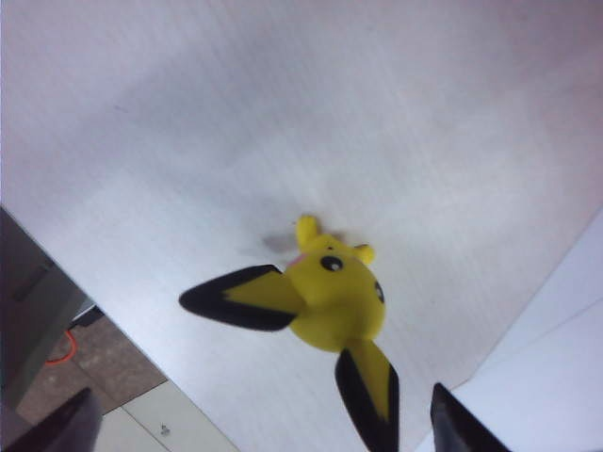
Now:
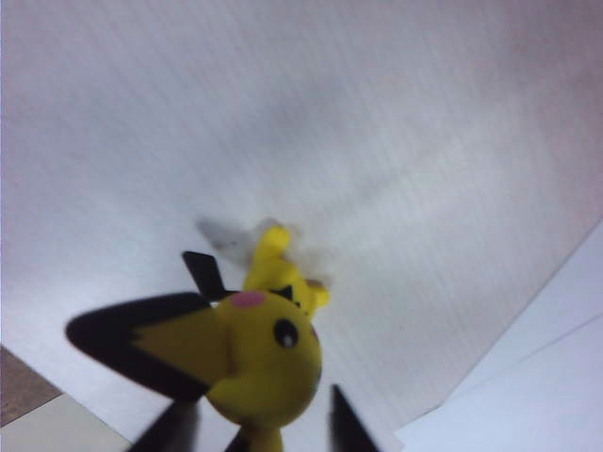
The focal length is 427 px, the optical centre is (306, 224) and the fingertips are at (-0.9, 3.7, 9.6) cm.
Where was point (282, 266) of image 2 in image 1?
[322, 240]
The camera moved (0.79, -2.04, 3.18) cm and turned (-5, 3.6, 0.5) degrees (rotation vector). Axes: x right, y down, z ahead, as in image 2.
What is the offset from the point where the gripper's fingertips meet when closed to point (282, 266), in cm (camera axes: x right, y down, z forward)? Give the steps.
Match in image 1: (322, 240)
Lens distortion: small
Corrected for the turn = (322, 240) rotated by (5, -3.6, -0.5) degrees = (295, 203)
Shift in y = 203 − 266 = -63 px
Pixels from centre = 203 − 224 = -21 px
Depth = (focal length × move down − pixels from centre × move ahead) / shift = (427 × (-2.04) − (-21) × 3.18) / (-63) = (-871.08 − (-66.78)) / (-63) = -804.3 / (-63) = 12.8 cm
Right of the camera = (x − centre x) × depth / focal length = (282 − 306) × 12.8 / 427 = -0.7 cm
Down from the camera = (y − centre y) × depth / focal length = (266 − 224) × 12.8 / 427 = 1.3 cm
From the fingertips = (right, down, depth) − fingertips = (-0.7, 1.3, 12.8) − (-0.9, 3.7, 9.6) = (0.2, -2.4, 3.2) cm
Between the fingers? no
